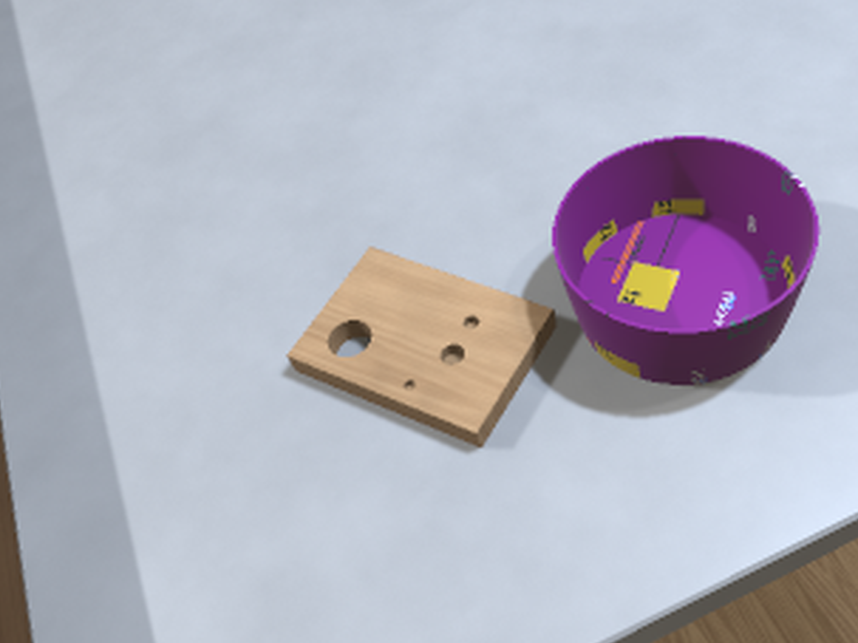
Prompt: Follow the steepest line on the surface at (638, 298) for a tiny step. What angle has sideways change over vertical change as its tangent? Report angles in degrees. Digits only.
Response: 90

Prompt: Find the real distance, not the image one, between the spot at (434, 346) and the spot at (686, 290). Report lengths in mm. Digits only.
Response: 129

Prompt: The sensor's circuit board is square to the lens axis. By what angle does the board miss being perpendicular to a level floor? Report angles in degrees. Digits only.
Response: 50

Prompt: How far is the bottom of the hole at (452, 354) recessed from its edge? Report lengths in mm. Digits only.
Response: 7

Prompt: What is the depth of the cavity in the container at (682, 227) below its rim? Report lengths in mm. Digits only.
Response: 46

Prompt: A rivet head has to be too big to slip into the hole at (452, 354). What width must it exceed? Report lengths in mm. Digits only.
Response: 12

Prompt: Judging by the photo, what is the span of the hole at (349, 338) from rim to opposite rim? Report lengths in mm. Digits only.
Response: 23

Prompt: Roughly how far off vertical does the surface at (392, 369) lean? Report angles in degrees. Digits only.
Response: 89

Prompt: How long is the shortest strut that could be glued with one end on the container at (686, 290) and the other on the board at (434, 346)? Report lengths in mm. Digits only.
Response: 9

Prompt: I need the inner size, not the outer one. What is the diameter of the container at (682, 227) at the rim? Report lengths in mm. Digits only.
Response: 116

